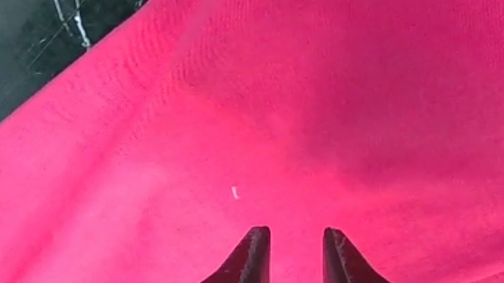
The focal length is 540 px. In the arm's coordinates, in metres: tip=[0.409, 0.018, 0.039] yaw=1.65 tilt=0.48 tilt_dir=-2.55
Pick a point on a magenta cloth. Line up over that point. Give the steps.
Magenta cloth: at (457, 55)
Spot straight below the gripper: (314, 198)
Error right in the picture ≈ 0.039 m
Error up in the picture ≈ 0.048 m
Picture right, in the arm's axes = (cos(yaw), sin(yaw)) = (cos(1.65), sin(1.65)) = (-0.079, 0.997)
Picture up, in the arm's axes = (-sin(yaw), cos(yaw)) = (-0.997, -0.079)
Move = error right · picture right + error up · picture up = 0.039 · (-0.079, 0.997) + 0.048 · (-0.997, -0.079) = (-0.051, 0.035) m
New position = tip + move = (0.409, 0.018) + (-0.051, 0.035) = (0.358, 0.053) m
Length of the move = √((-0.051)² + 0.035²) = 0.062 m
Lined up before the move (within 0.02 m)? 0.062 ≥ 0.02, so no
